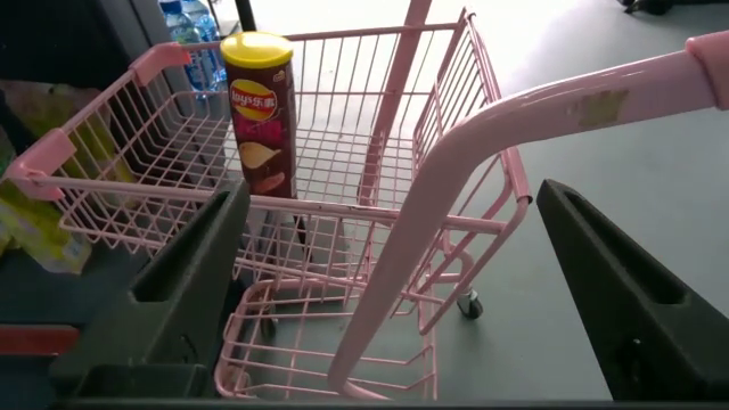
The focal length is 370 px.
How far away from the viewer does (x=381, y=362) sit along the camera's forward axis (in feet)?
2.881

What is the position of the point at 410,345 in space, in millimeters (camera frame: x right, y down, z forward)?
(114, 342, 904)

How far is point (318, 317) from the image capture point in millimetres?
949

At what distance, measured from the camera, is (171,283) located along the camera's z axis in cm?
9.1

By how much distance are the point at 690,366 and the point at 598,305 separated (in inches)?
1.09

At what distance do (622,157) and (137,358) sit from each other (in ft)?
5.320

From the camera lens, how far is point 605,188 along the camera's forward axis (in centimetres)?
126.3

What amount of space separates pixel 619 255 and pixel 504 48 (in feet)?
7.328

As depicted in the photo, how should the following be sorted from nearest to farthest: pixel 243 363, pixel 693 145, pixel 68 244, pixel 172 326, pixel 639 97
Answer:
pixel 172 326 < pixel 639 97 < pixel 68 244 < pixel 243 363 < pixel 693 145

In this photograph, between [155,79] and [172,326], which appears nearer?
[172,326]

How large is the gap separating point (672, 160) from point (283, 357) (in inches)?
57.44

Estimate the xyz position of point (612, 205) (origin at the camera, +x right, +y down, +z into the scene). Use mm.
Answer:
(808, 6, 1217)

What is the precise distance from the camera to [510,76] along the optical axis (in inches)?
72.52

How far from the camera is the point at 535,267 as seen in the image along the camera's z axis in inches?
41.61

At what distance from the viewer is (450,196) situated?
21.2 centimetres

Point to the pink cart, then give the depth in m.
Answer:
[592, 97], 0.167 m

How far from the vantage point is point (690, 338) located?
69mm

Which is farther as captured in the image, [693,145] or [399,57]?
[693,145]
